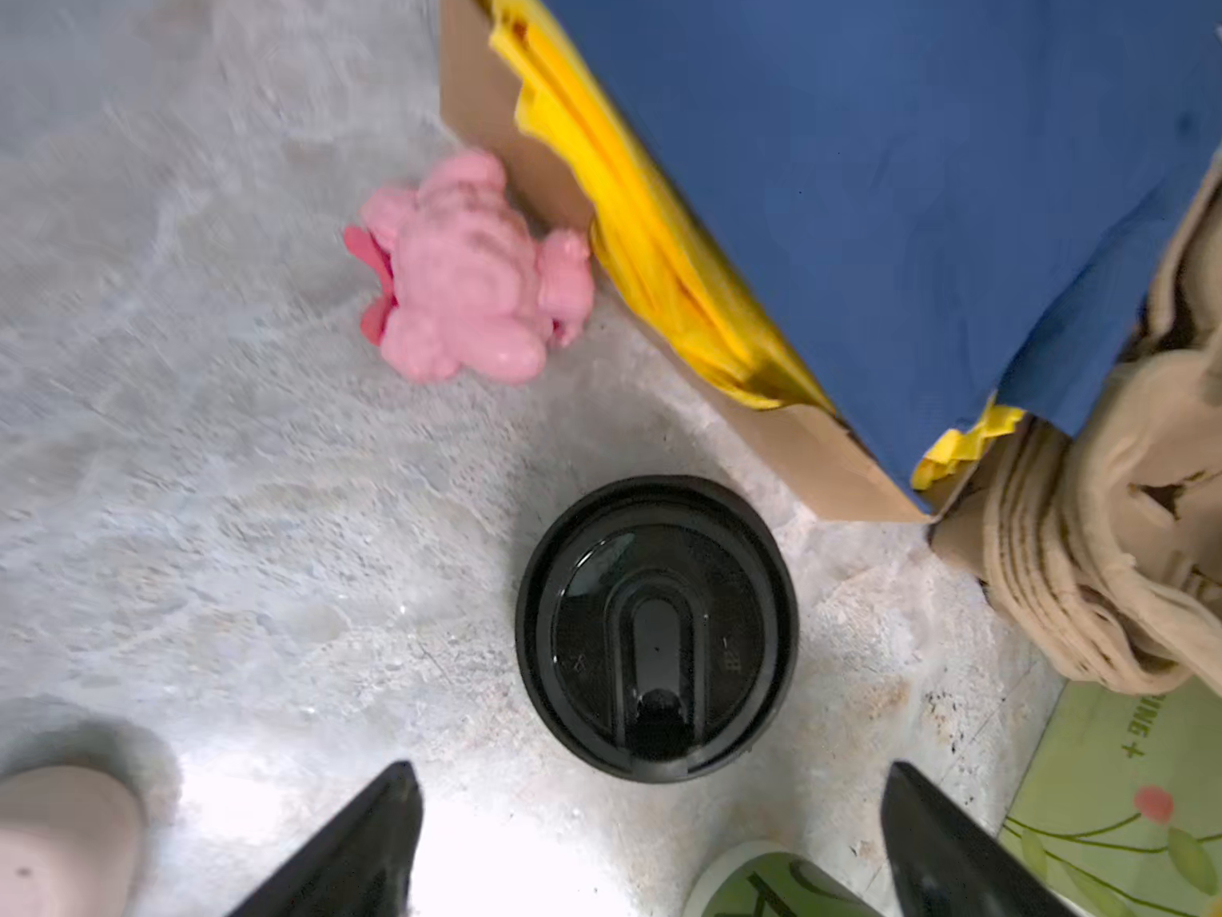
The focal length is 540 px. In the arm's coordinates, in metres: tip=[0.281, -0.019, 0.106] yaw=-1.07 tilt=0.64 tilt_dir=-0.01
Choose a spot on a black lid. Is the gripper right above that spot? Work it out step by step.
Black lid: at (654, 624)
Spot straight below the gripper: (569, 686)
Gap right in the image ≈ 0.023 m
Gap up in the image ≈ 0.016 m
Image right, in the arm's axes = (cos(yaw), sin(yaw)) = (cos(-1.07), sin(-1.07)) = (0.480, -0.877)
Image up, in the arm's axes = (-sin(yaw), cos(yaw)) = (0.877, 0.480)
Move = gap right × image right + gap up × image up = 0.023 × (0.480, -0.877) + 0.016 × (0.877, 0.480) = (0.025, -0.012) m
Target = tip + move = (0.281, -0.019) + (0.025, -0.012) = (0.306, -0.031) m
Length of the move = √(0.025² + (-0.012)²) = 0.028 m
Lined up (within 0.02 m)? 0.028 ≥ 0.02, so no
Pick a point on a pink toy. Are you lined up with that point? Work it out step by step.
Pink toy: at (483, 294)
Spot straight below the gripper: (569, 686)
Gap right in the image ≈ -0.026 m
Gap up in the image ≈ 0.102 m
Image right, in the arm's axes = (cos(yaw), sin(yaw)) = (cos(-1.07), sin(-1.07)) = (0.480, -0.877)
Image up, in the arm's axes = (-sin(yaw), cos(yaw)) = (0.877, 0.480)
Move = gap right × image right + gap up × image up = -0.026 × (0.480, -0.877) + 0.102 × (0.877, 0.480) = (0.077, 0.072) m
Target = tip + move = (0.281, -0.019) + (0.077, 0.072) = (0.358, 0.053) m
Length of the move = √(0.077² + 0.072²) = 0.105 m
Lined up (within 0.02 m)? 0.105 ≥ 0.02, so no
